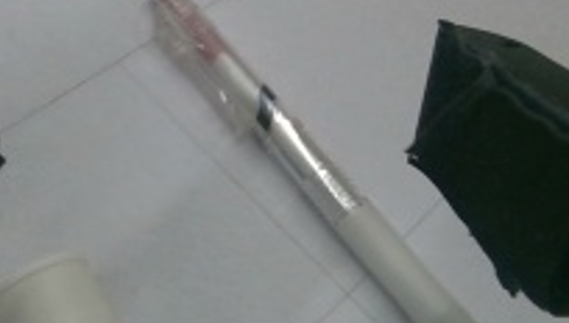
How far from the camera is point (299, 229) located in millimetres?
162

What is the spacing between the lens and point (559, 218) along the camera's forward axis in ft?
0.279

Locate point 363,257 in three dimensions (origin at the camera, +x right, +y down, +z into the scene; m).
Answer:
(0.019, 0.024, 0.161)

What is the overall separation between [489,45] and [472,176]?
0.020 m

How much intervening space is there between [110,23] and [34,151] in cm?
5.1

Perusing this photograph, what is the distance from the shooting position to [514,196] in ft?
0.301

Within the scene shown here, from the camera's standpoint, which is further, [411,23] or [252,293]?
[411,23]

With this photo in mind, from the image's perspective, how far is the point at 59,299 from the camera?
0.118 meters

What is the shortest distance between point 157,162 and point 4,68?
0.055 m

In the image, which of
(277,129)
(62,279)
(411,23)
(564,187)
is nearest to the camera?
(564,187)

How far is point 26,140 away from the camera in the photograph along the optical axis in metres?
0.154

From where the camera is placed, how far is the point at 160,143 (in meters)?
0.164

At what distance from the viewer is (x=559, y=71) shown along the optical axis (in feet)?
0.313

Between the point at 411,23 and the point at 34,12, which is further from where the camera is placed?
the point at 411,23

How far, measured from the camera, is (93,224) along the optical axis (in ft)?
0.485

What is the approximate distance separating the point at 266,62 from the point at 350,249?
62 millimetres

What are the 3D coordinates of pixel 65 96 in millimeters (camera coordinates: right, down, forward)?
(-62, -19, 164)

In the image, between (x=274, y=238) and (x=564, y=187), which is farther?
(x=274, y=238)

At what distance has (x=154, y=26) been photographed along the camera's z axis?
7.23 inches

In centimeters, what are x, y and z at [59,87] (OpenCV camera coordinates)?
(-6.5, -2.1, 16.5)

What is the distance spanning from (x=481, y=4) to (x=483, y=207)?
0.462 feet

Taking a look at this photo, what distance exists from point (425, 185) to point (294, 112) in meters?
0.041

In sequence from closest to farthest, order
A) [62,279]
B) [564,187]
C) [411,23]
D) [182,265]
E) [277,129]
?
[564,187] < [62,279] < [182,265] < [277,129] < [411,23]
